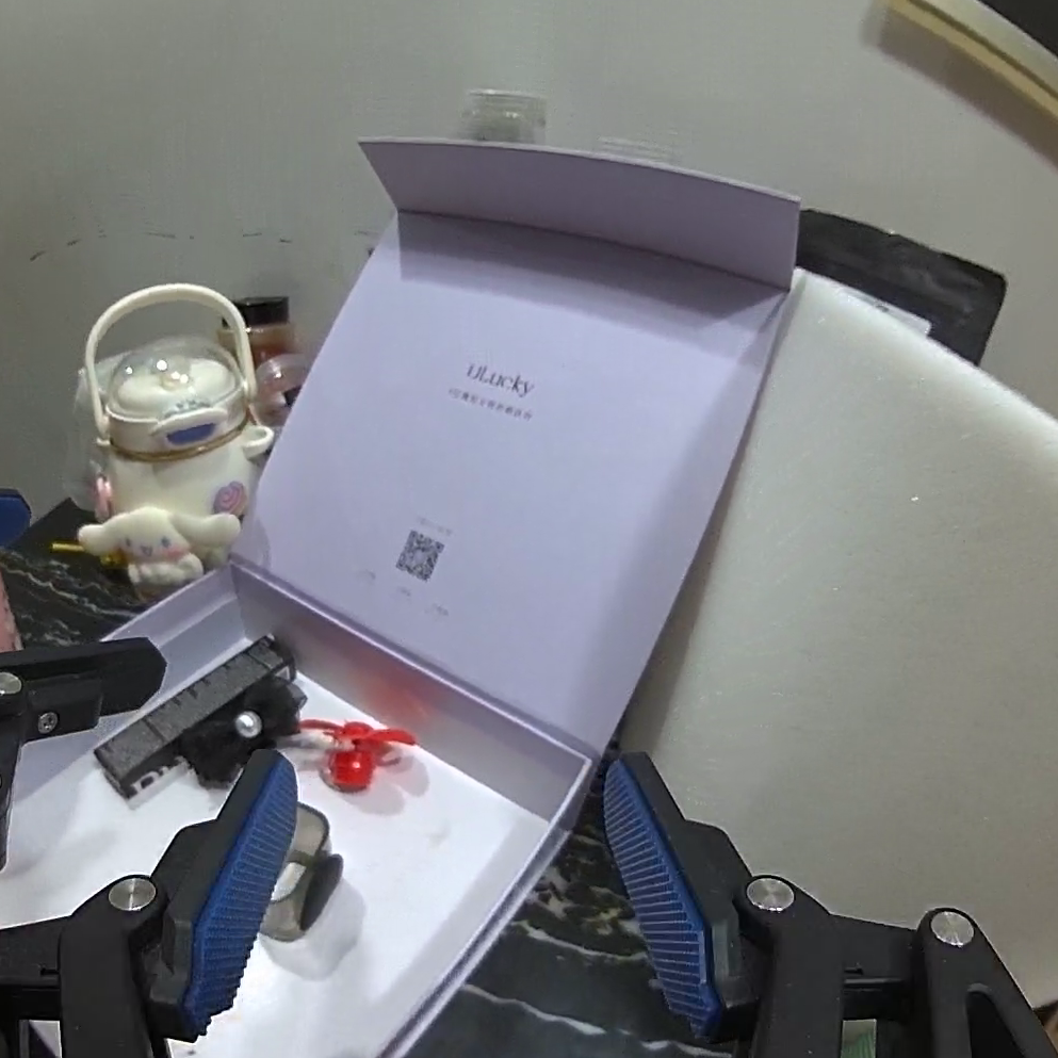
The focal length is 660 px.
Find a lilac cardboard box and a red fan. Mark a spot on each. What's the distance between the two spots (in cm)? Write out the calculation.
Lilac cardboard box: pixel (503, 460), depth ≈ 28.8 cm
Red fan: pixel (360, 749), depth ≈ 30.2 cm
Gap across the image ≈ 14.8 cm
Depth gap = 30.2 − 28.8 = 1.4 cm
Straight-line distance = √(gap across the image² + depth gap²) = √(14.8² + 1.4²) = 14.9 cm
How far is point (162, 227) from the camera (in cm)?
51.2
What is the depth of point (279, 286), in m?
0.520
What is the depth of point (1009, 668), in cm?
11.2
